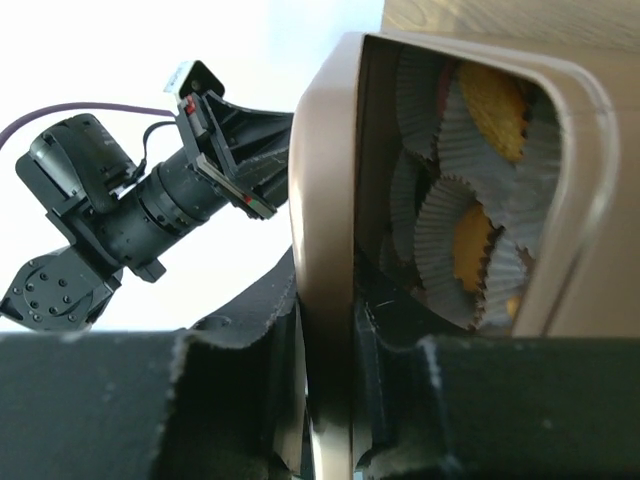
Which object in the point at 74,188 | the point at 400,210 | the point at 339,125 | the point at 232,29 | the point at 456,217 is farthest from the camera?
the point at 232,29

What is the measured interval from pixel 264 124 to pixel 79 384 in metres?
0.28

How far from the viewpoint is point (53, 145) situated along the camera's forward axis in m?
0.27

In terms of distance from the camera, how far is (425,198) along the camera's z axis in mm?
199

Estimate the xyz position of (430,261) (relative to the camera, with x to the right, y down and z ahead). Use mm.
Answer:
(57, 10, 212)

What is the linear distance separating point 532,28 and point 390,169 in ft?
0.35

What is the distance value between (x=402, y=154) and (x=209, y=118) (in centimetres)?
14.3

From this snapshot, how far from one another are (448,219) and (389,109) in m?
0.07

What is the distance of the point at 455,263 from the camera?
7.95 inches

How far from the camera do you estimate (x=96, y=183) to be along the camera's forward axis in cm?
29.2

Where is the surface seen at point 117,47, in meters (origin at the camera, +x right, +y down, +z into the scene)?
(-0.266, -0.251, 0.496)

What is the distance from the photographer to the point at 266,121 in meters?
0.30

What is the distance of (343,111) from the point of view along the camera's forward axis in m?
0.09

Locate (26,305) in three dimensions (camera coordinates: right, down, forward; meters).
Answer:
(-0.230, 0.048, 0.298)

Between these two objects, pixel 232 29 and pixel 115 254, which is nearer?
pixel 115 254

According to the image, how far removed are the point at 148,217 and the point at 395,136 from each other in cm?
19.8

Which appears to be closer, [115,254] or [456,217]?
[456,217]

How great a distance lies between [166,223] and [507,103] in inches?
10.00

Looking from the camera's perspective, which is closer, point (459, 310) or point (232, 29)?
point (459, 310)

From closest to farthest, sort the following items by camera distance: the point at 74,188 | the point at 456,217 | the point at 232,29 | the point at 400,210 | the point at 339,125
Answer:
the point at 339,125 < the point at 456,217 < the point at 400,210 < the point at 74,188 < the point at 232,29

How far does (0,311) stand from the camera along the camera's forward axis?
0.30 m

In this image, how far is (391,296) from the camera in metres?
0.09

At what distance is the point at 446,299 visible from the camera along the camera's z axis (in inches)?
8.21
